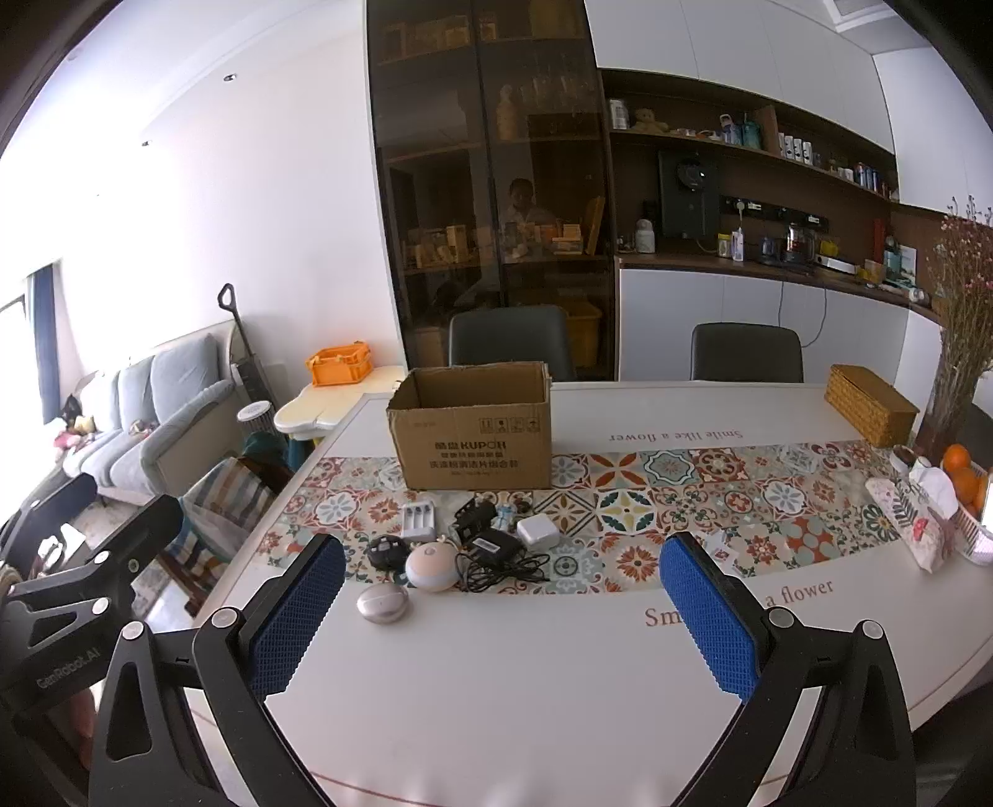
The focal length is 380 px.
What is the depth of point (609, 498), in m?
0.547
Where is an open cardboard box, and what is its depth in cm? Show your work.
Position in the image: (475, 435)
Edges: (389, 429), (551, 425)
Size in the image = sqrt((551 - 389)^2 + (429 - 425)^2) = 162 px
True size: about 22.8 cm
Distance = focal length * true size / size in the image = 380 * 22.8 / 162 = 53.5 cm
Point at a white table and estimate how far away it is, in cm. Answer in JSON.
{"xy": [528, 683], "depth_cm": 31.7}
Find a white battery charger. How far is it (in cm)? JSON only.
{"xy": [417, 520], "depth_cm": 53.3}
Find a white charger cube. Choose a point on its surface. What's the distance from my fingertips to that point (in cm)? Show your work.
Where the fingertips would meet: pixel (505, 533), depth: about 12.9 cm
White charger cube: pixel (537, 532), depth: about 46.3 cm
Forward = object depth - fingertip depth = 46.3 - 12.9 = 33.4 cm
Right of the fingertips: about 4.3 cm
Down from the fingertips: about 9.4 cm
Total distance = sqrt(forward^2 + right^2 + down^2) = sqrt(33.4^2 + 4.3^2 + 9.4^2) = 35.0 cm
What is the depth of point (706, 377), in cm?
86.2
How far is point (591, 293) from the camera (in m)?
1.416
